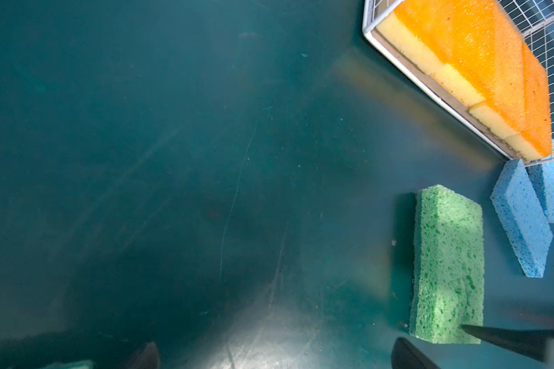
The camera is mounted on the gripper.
**Question:** Moving the green sponge at pixel (446, 305) away from the photo's centre by pushing: which side is the pusher on, right or left?
**Answer:** Left

**Question:** For someone behind the camera facing the same way, is the green sponge at pixel (446, 305) on their left-hand side?
**Answer:** No

**Question:** If the gripper needs to retreat from the blue sponge at pixel (513, 197), does it go left or right from the camera's viewpoint?
**Answer:** Left

**Question:** Suppose I mirror this picture across its horizontal axis. Would the blue sponge at pixel (513, 197) then appear on the right or left?
**Answer:** Right

